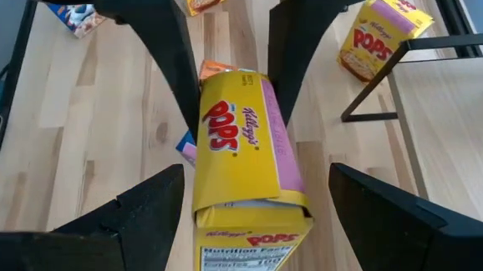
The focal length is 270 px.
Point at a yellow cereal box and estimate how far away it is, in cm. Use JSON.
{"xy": [391, 22], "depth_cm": 31.5}
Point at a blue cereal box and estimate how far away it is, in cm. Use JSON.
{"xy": [79, 16], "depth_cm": 45.4}
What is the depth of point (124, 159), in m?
0.40
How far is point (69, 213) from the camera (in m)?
0.38
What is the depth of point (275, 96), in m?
0.12
